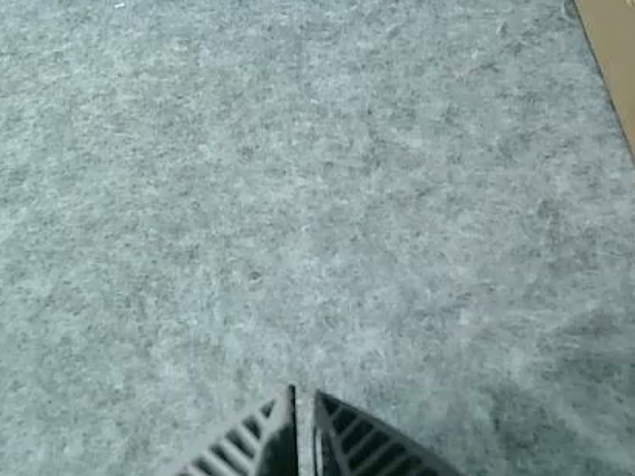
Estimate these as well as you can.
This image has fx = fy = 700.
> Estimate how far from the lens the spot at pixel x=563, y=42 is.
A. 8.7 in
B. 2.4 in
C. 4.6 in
A
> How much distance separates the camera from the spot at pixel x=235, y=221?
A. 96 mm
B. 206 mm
B
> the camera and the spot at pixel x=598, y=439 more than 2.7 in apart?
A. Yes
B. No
A
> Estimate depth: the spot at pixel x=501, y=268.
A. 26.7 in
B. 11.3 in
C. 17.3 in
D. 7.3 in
D
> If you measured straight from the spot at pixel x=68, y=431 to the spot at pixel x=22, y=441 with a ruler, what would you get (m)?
0.012 m
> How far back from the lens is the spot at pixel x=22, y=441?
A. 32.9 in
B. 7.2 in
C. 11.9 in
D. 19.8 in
B
